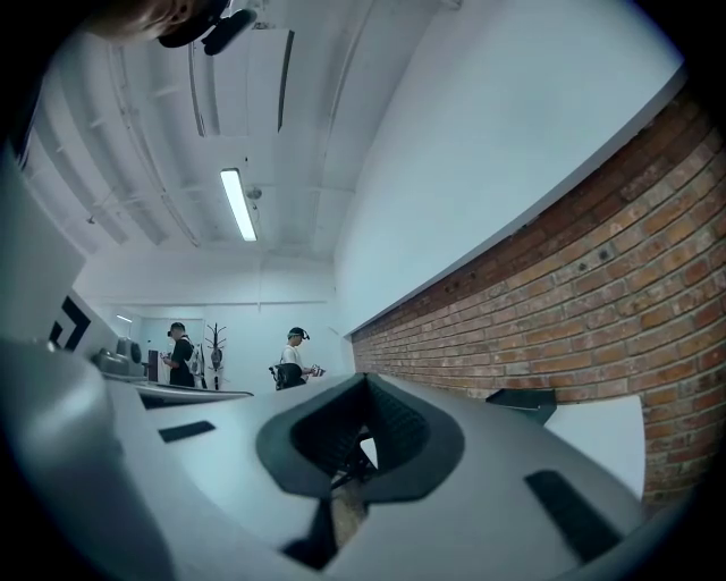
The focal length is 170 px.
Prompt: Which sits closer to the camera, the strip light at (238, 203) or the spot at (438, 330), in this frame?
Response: the spot at (438, 330)

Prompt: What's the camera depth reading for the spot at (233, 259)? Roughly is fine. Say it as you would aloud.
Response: two hundred ninety-seven centimetres

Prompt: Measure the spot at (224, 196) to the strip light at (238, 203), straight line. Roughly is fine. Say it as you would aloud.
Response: sixty-three centimetres

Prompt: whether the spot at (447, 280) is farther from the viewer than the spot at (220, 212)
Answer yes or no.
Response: no

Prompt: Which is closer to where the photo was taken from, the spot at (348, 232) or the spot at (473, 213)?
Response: the spot at (473, 213)

